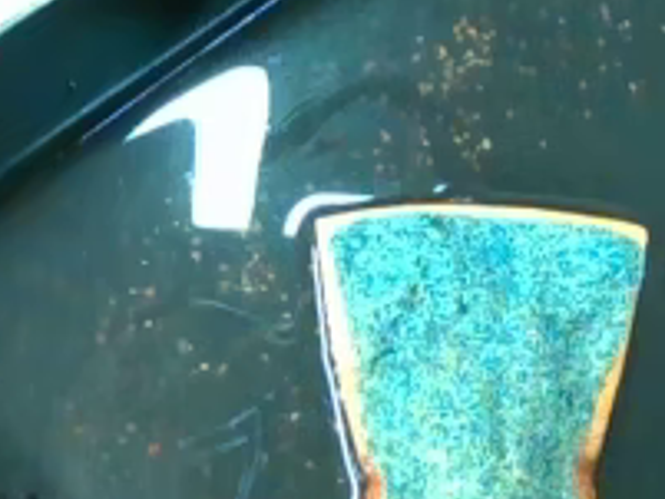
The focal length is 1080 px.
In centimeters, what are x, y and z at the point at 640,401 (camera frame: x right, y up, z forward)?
(5.7, -2.9, 19.5)

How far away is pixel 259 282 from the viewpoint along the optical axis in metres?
0.202

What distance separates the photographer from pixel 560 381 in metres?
0.163

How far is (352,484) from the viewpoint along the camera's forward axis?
0.198 meters

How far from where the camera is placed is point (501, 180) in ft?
0.659

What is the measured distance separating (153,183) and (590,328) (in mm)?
85

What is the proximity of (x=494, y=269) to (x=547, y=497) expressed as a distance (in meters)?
0.035

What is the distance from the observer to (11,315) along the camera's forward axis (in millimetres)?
204

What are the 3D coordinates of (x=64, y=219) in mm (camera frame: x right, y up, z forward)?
(-45, 6, 205)

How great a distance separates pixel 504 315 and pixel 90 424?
7.8 centimetres

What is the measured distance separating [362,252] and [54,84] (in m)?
0.058

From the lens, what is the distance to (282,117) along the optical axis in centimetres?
20.4

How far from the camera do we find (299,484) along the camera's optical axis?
0.199 meters

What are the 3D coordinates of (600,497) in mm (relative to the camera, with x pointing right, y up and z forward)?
(49, -46, 195)

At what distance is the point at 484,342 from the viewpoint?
16.6 centimetres

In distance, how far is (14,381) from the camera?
0.203 m

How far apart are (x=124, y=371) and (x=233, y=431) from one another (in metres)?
0.021

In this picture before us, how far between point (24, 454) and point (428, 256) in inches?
3.16
